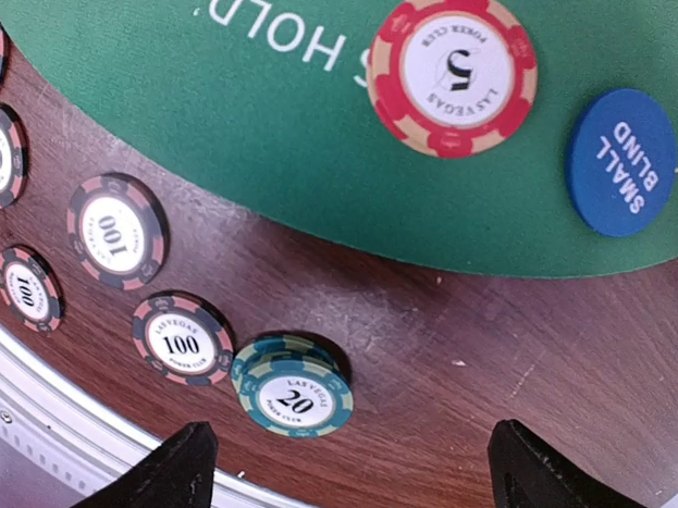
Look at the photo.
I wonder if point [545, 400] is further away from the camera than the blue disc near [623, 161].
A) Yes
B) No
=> A
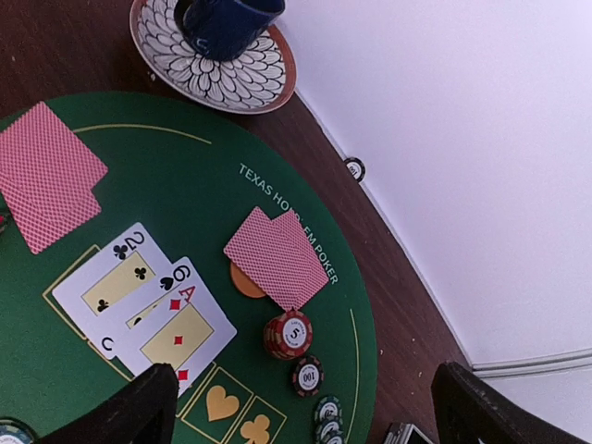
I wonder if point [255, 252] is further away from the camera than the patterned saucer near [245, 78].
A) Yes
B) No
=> B
